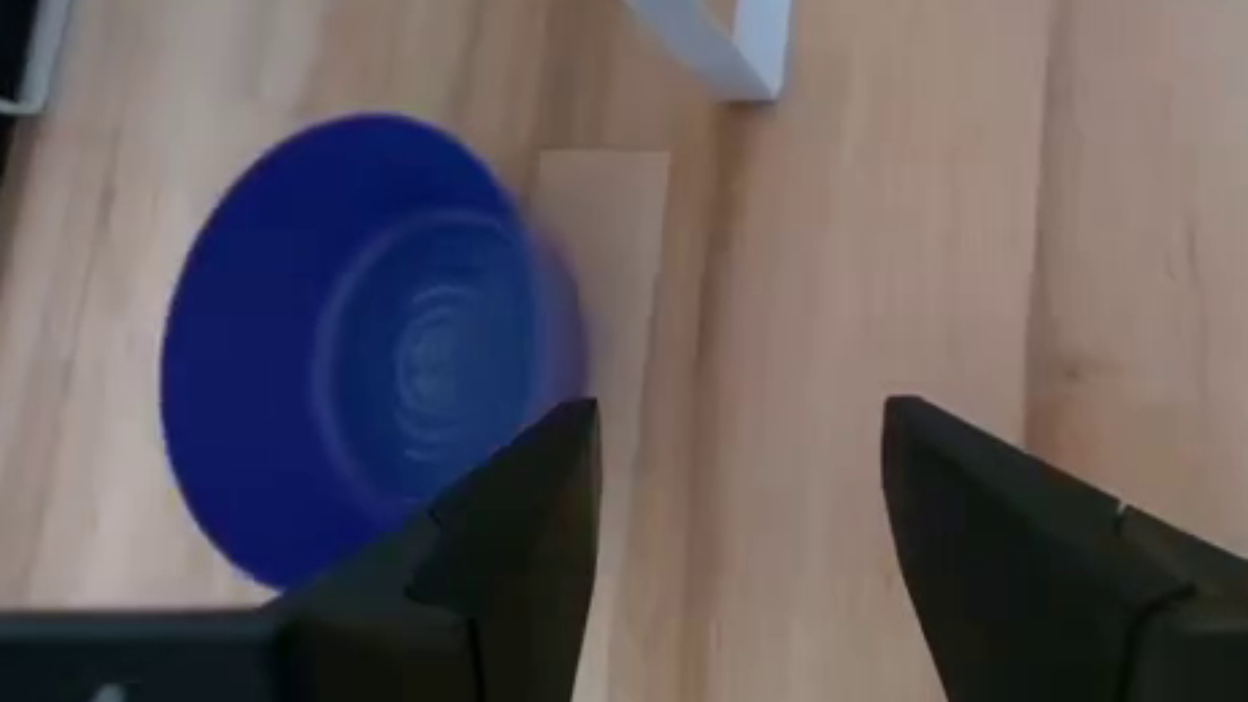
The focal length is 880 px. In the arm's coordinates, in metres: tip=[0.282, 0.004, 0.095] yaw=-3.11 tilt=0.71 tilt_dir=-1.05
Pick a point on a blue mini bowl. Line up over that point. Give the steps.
Blue mini bowl: pixel (376, 333)
Where the gripper would land: (884, 485)
Offset right in the image ≈ -0.149 m
Offset up in the image ≈ 0.049 m
Image right, in the arm's axes = (cos(yaw), sin(yaw)) = (cos(-3.11), sin(-3.11)) = (-1.000, -0.032)
Image up, in the arm's axes = (-sin(yaw), cos(yaw)) = (0.032, -1.000)
Move = offset right * image right + offset up * image up = -0.149 * (-1.000, -0.032) + 0.049 * (0.032, -1.000) = (0.151, -0.044) m
Goal = tip + move = (0.282, 0.004) + (0.151, -0.044) = (0.433, -0.040) m
Distance to move = sqrt(0.151^2 + (-0.044)^2) = 0.157 m
Lined up before the move (within 0.02 m)? 0.157 >= 0.02, so no
